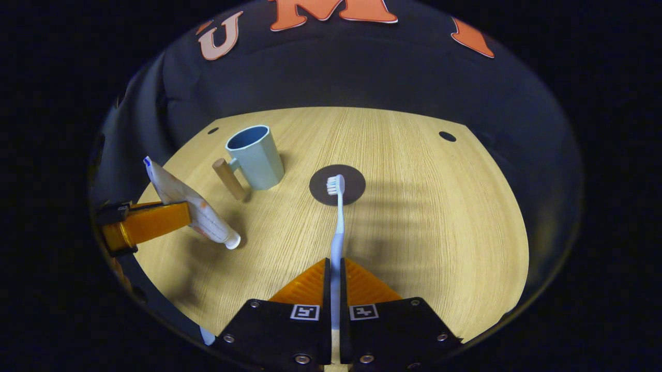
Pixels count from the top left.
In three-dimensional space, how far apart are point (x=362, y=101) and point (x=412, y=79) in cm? 18.3 cm.
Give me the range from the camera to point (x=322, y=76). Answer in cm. 38.6 cm.
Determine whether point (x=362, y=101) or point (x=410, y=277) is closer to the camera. Point (x=410, y=277).
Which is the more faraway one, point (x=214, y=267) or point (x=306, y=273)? Point (x=214, y=267).
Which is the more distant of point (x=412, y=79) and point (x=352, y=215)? Point (x=412, y=79).
